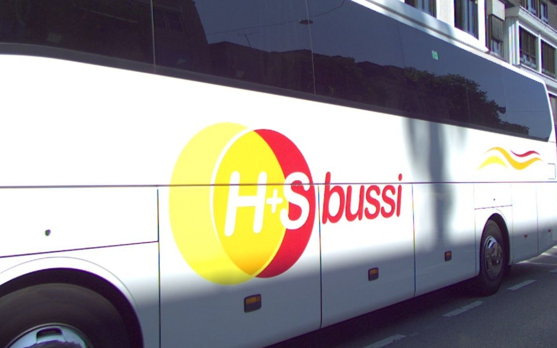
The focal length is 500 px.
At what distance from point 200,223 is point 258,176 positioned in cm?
65

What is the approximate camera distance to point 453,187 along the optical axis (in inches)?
238

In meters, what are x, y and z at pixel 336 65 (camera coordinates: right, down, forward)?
(0.50, -0.91, 4.32)

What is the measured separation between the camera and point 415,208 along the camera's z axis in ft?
17.6

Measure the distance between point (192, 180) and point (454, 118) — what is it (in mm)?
3869

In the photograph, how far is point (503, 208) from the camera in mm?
7117

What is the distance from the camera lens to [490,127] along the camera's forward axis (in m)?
6.87

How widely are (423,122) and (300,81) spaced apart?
2.02 metres

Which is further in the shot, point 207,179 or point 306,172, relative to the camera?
point 306,172

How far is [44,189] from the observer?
2.62 meters

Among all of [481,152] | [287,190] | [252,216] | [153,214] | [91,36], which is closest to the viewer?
[91,36]

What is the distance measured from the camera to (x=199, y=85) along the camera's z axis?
3418 millimetres

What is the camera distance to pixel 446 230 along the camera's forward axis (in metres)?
5.84

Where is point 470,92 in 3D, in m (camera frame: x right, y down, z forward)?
(2.42, -0.98, 6.27)

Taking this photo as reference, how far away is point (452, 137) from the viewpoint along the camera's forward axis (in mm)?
6111

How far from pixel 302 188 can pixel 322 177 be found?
28 cm

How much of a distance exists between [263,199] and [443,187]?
2920 millimetres

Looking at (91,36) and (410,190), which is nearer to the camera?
(91,36)

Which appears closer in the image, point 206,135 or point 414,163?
point 206,135

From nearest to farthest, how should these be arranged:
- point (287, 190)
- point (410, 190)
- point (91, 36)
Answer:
point (91, 36)
point (287, 190)
point (410, 190)

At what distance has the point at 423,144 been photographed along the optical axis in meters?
5.58

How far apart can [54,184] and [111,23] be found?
954mm

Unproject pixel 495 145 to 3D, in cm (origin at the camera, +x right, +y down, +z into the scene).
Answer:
(306, -39, 704)
